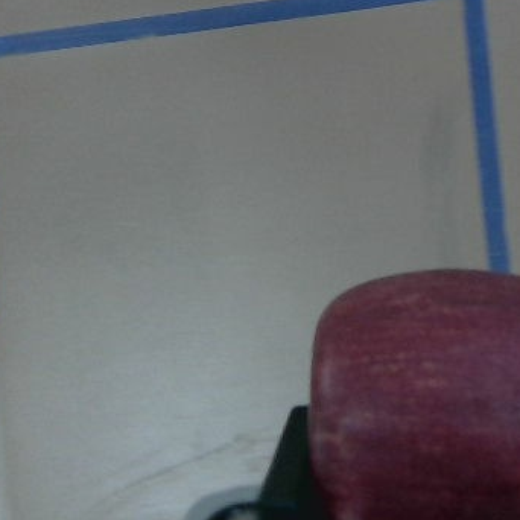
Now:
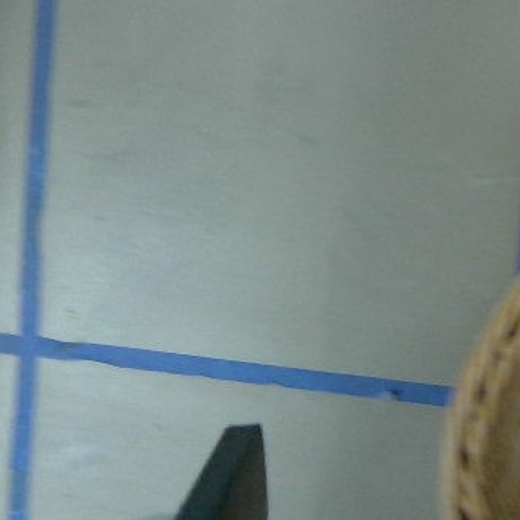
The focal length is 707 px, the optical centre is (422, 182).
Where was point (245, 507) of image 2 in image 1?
on the gripper
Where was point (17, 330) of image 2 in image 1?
hidden
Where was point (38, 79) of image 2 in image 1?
[494, 220]
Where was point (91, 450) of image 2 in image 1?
out of view
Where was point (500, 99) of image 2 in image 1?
out of view
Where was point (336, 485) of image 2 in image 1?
out of view
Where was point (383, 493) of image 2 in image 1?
out of view
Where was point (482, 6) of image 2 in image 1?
out of view
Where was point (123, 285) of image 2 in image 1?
out of view
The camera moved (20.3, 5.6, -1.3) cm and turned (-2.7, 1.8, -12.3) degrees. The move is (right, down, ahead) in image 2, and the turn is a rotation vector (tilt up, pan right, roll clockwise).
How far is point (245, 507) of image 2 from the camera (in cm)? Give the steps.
In image 1: it moves with the camera, so can't triangulate
Depth by eye ≈ 13.0 cm
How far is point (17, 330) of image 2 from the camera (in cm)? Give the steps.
In image 1: hidden, so can't triangulate
Depth by eye ≈ 34.3 cm
